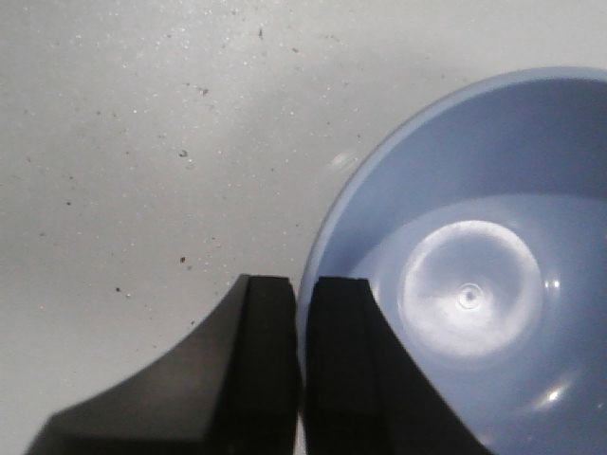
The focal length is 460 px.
How far is the surface at (316, 125) from where the picture was taken? Reply in plain English. Along the camera's viewing axis, the surface at (316, 125) is 0.167 m out.
Which is farther out, the surface at (454, 250) or the surface at (383, 200)? Reply in plain English. Of the surface at (454, 250) and the surface at (383, 200), the more remote from the camera is the surface at (454, 250).
Estimate the distance from the camera to the surface at (519, 60). Reply in plain English. The picture puts the surface at (519, 60) at a depth of 0.173 m.
